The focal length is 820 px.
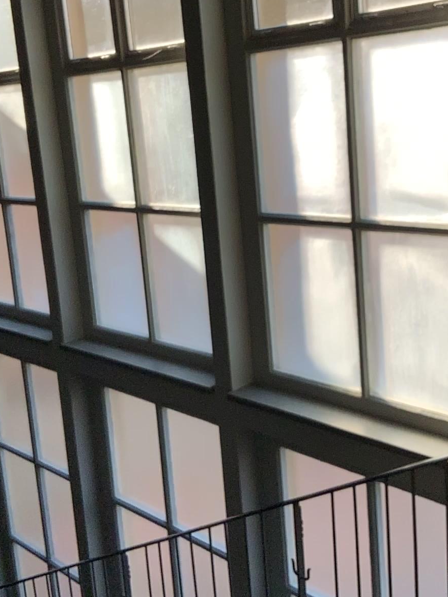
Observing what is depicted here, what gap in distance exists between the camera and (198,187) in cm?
423

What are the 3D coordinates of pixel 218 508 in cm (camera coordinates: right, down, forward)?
(-3, 118, 470)

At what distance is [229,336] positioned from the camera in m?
4.31

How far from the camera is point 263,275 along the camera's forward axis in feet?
14.0

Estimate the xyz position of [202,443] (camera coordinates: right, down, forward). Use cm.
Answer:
(-12, 83, 480)

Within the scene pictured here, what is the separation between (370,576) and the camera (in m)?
3.42

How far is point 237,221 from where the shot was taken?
13.8 feet

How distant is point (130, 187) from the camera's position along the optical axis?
196 inches

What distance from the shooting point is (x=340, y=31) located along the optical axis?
3431 millimetres

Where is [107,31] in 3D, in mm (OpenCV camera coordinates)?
(-674, -1545, 4692)

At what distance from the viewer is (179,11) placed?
4064 mm

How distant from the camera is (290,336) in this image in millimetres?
4251
